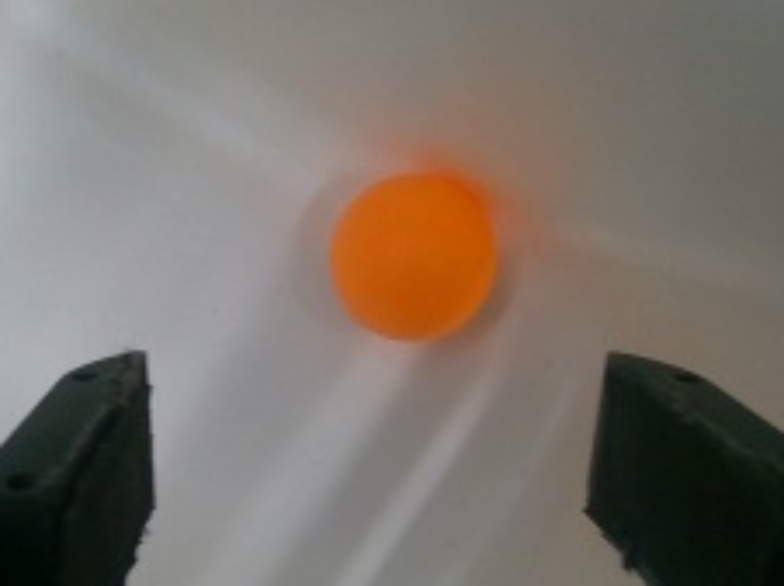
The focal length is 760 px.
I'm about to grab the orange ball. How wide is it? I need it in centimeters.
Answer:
approximately 3.9cm
